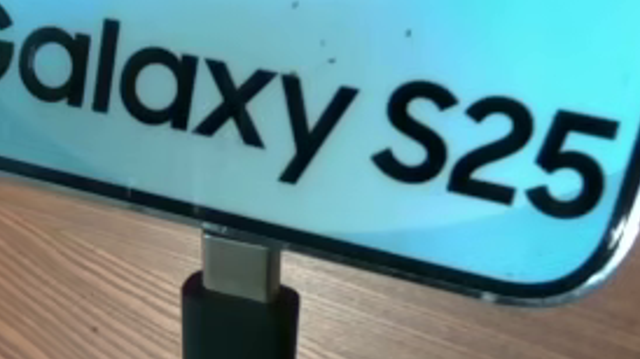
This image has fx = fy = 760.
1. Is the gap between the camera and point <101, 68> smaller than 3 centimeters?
no
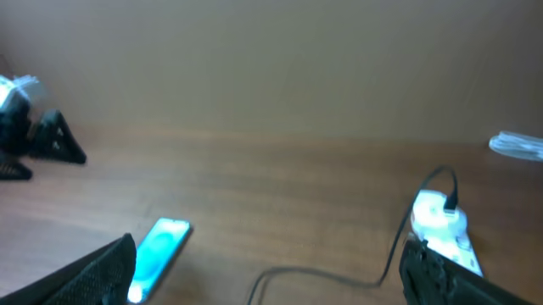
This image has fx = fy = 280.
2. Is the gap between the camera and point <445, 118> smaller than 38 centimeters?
no
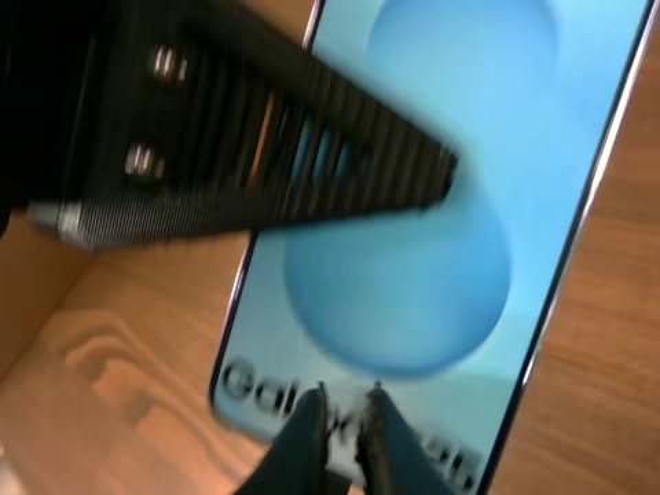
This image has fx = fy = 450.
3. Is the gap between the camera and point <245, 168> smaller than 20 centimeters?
yes
